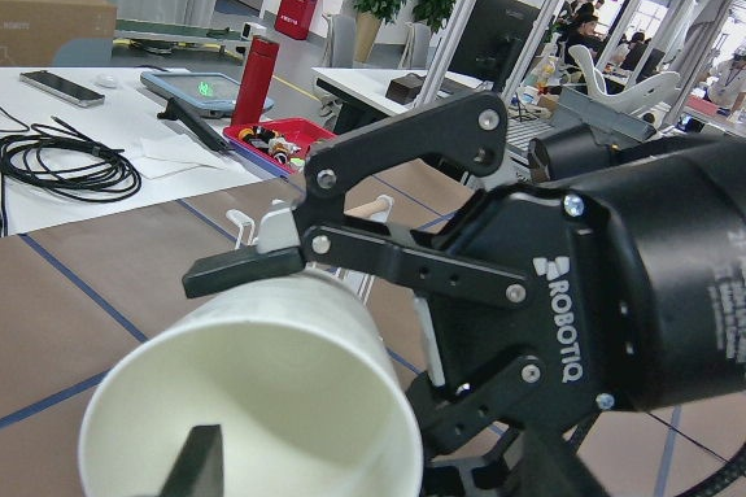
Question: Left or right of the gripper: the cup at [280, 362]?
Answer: left

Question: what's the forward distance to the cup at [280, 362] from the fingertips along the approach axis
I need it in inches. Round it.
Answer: 3

